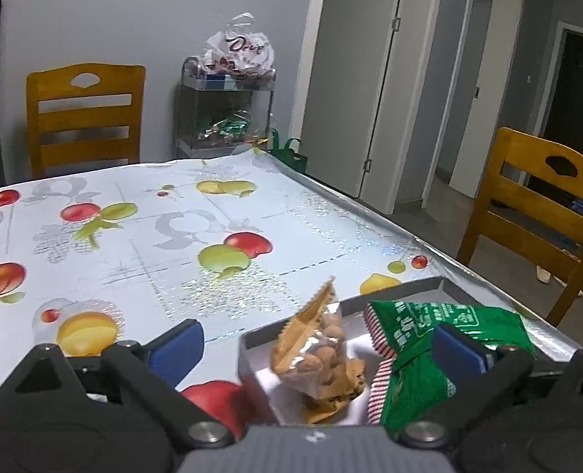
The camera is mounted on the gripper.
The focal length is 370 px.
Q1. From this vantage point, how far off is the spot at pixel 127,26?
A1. 43.2 inches

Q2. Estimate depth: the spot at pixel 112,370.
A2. 3.2 inches

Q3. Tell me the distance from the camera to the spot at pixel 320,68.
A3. 100.7 inches

